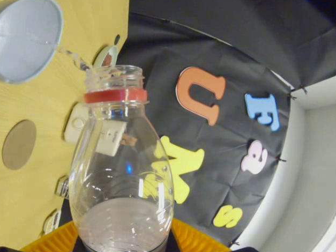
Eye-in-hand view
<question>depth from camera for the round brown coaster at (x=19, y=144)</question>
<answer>Its depth is about 28.1 cm.</answer>
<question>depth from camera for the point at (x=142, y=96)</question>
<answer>Its depth is about 9.1 cm.</answer>
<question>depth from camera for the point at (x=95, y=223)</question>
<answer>Its depth is about 7.4 cm.</answer>
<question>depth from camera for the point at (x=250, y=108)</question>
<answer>Its depth is about 112.5 cm.</answer>
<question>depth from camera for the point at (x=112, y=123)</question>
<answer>Its depth is about 8.3 cm.</answer>
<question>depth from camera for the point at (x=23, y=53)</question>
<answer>Its depth is about 9.7 cm.</answer>
